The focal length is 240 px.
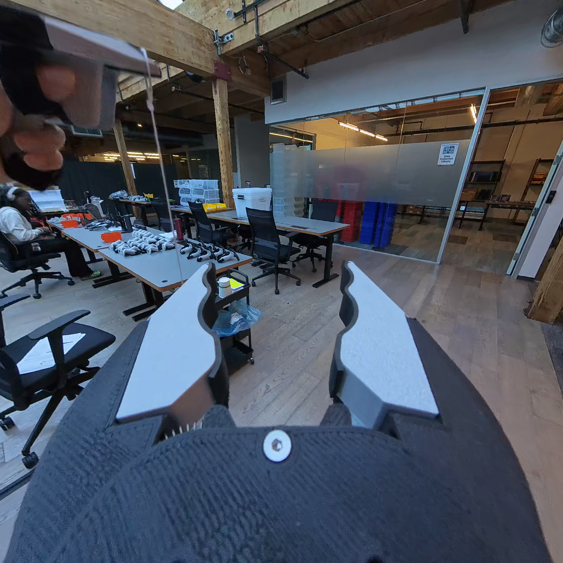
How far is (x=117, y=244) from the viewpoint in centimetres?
210.8

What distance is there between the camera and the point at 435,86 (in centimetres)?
330.0

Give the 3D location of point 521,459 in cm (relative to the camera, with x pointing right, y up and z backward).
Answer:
(126.3, -93.4, -124.3)

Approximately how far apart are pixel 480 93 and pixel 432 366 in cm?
465.4

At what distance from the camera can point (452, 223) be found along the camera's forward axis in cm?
366.7

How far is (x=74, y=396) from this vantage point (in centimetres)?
150.0

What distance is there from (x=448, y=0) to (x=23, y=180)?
4.960 m

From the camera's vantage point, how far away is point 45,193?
428.8cm

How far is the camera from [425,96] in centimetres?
340.0

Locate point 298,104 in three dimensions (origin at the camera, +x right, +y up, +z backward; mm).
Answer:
(325, 3464, -4631)

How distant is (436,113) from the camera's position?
3.452 m

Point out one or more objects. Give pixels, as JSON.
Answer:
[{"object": "white string", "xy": [164, 179]}]

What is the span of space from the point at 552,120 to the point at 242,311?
737.7 cm

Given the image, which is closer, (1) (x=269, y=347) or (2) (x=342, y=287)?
(2) (x=342, y=287)

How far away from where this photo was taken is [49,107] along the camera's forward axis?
6.83 inches

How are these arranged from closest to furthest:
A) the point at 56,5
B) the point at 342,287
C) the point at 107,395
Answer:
the point at 107,395 < the point at 342,287 < the point at 56,5

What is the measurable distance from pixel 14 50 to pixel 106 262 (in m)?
4.780

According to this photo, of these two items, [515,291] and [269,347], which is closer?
[269,347]
